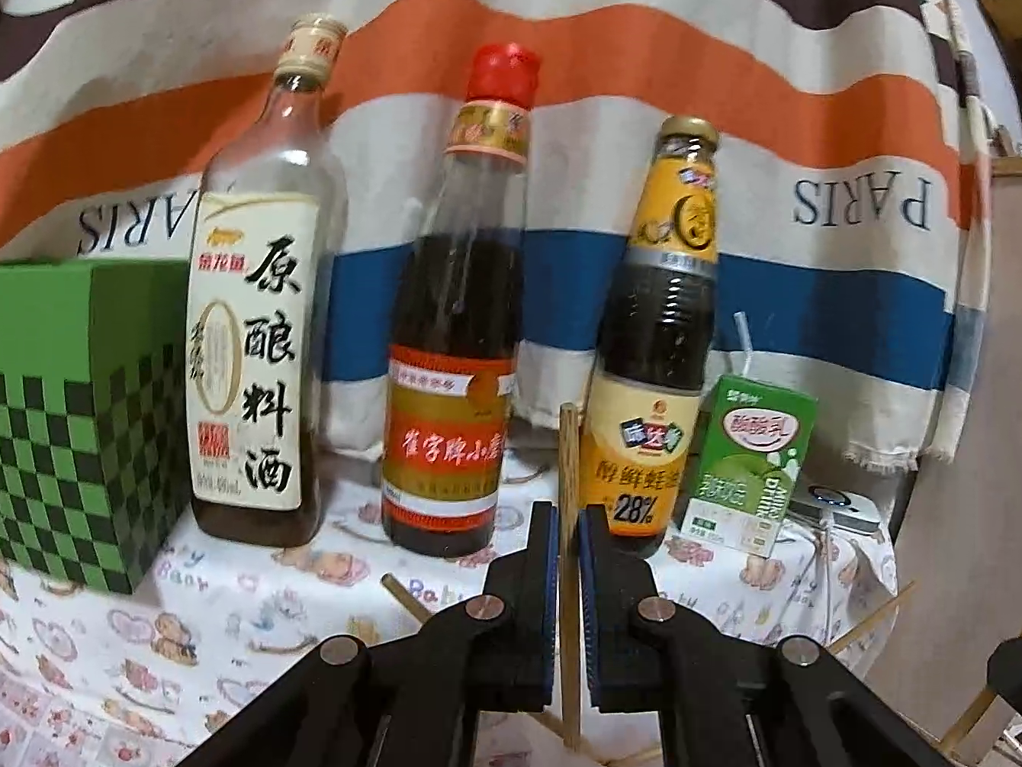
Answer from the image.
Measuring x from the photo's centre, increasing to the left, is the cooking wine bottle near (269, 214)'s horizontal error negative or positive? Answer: positive
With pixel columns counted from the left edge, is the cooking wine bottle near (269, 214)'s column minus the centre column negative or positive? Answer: negative
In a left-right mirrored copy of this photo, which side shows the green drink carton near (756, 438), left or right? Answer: left
